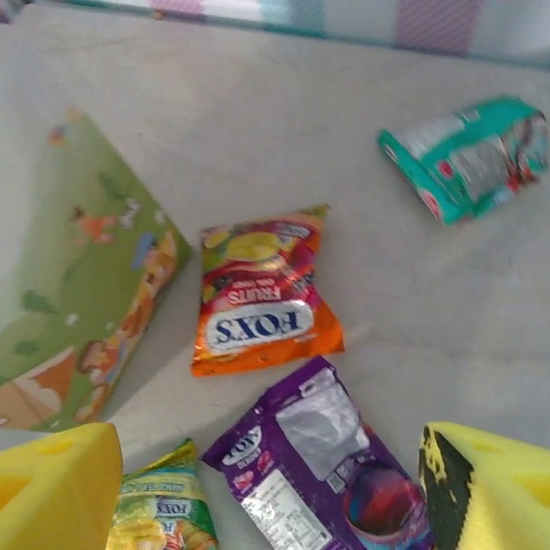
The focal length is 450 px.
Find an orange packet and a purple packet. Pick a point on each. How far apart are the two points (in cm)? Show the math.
Orange packet: at (261, 296), depth ≈ 39.5 cm
Purple packet: at (320, 464), depth ≈ 33.9 cm
Offset across the image ≈ 13.3 cm
Depth offset = 39.5 − 33.9 = 5.6 cm
Total distance = √(offset across the image² + depth offset²) = √(13.3² + 5.6²) = 14.4 cm
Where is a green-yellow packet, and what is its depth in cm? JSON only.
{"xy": [157, 510], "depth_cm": 34.7}
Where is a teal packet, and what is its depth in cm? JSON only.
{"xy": [466, 155], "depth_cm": 41.1}
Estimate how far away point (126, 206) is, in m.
0.342
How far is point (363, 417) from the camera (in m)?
0.376
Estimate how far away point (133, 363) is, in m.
0.430
